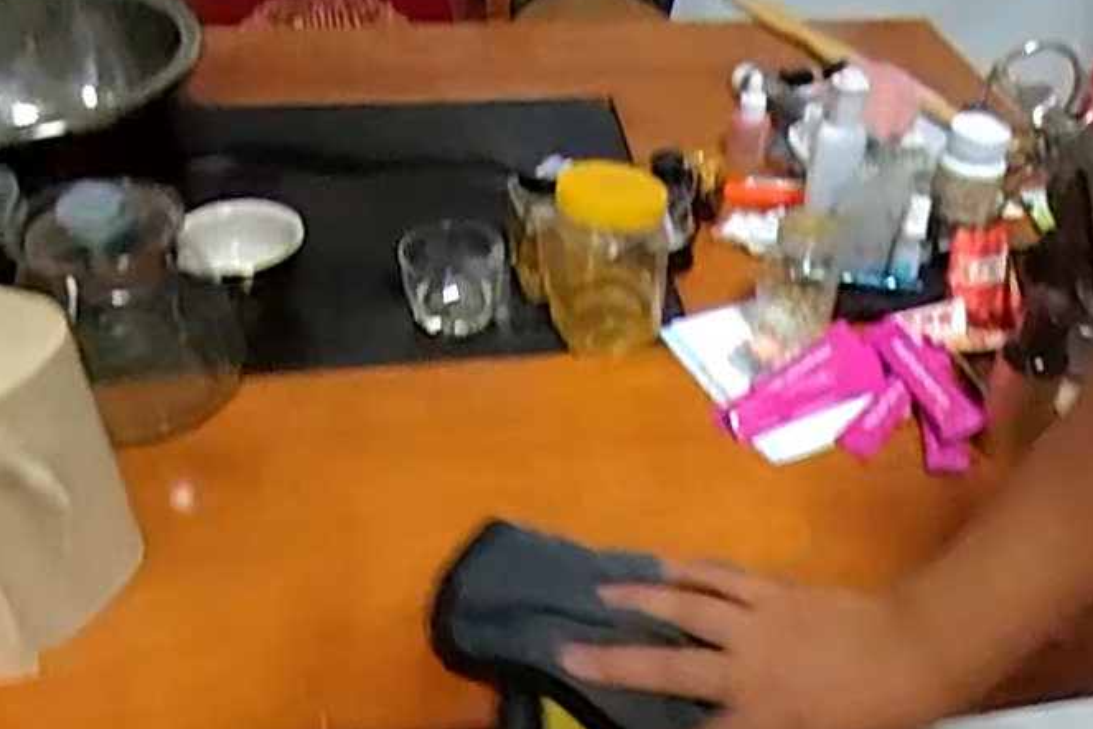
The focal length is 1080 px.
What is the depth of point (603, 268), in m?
0.674
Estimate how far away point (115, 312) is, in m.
0.573
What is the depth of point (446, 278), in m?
0.707
